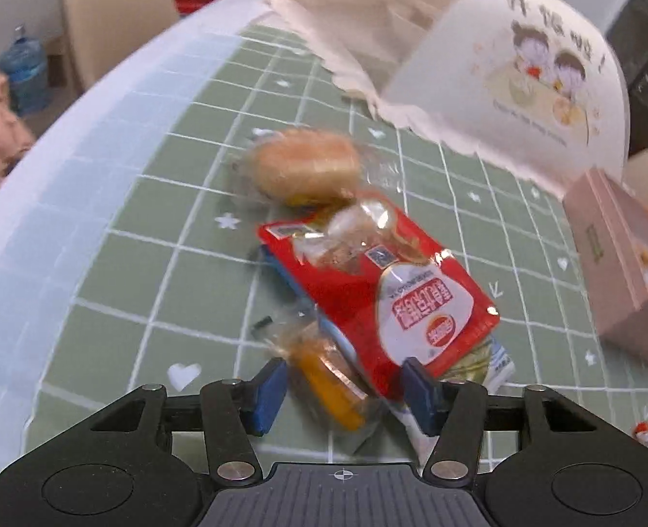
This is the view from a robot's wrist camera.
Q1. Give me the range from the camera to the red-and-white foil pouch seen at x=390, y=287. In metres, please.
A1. 0.181

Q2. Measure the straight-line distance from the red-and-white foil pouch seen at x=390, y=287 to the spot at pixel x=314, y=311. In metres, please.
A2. 0.040

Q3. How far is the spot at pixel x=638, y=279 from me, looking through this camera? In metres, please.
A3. 0.226

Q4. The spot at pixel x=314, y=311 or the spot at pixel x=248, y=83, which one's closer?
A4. spot at pixel x=314, y=311

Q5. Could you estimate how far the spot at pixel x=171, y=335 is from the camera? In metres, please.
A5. 0.168

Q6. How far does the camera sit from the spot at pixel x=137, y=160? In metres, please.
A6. 0.230

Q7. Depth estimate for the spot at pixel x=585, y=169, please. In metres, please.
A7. 0.373

